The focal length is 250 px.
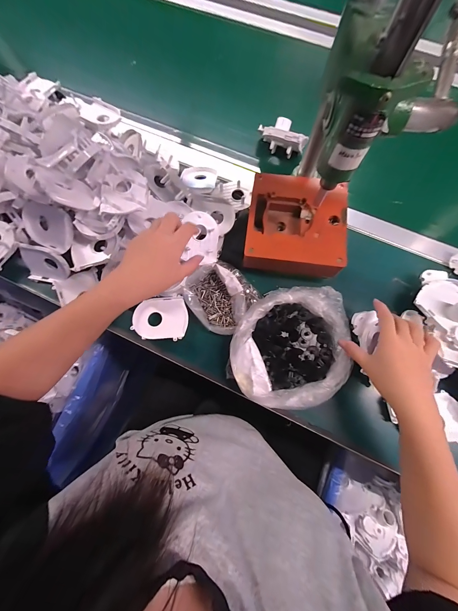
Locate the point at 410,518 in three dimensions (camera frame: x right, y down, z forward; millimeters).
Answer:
(213, 249, 291)

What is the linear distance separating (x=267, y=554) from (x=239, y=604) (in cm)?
4.2

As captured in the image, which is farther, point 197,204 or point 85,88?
point 85,88

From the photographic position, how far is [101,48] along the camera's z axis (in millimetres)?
945

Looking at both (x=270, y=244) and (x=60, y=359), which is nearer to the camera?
(x=60, y=359)

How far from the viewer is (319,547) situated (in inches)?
8.50

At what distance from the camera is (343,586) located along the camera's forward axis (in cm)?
19.3

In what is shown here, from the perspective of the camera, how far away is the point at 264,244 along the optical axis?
0.374 meters

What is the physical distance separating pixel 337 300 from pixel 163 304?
0.915 ft

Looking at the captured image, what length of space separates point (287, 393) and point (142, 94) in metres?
1.379

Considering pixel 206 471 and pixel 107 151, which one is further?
pixel 107 151

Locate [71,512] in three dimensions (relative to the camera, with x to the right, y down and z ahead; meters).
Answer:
(-0.117, 0.154, 0.185)

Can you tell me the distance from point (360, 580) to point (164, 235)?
0.379 meters

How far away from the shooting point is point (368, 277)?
21.12 inches

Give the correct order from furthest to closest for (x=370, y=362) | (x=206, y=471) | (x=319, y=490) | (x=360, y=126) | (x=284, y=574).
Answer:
(x=319, y=490) → (x=370, y=362) → (x=206, y=471) → (x=360, y=126) → (x=284, y=574)

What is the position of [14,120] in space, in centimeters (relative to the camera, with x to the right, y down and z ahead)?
(-33.9, -29.3, 39.3)

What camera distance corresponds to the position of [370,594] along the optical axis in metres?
0.192

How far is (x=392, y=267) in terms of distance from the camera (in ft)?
1.669

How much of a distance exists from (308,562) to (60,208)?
49.9cm

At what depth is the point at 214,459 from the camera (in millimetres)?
280

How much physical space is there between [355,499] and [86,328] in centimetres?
60.1

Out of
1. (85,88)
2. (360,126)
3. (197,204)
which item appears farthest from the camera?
(85,88)

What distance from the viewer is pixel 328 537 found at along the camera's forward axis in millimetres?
225
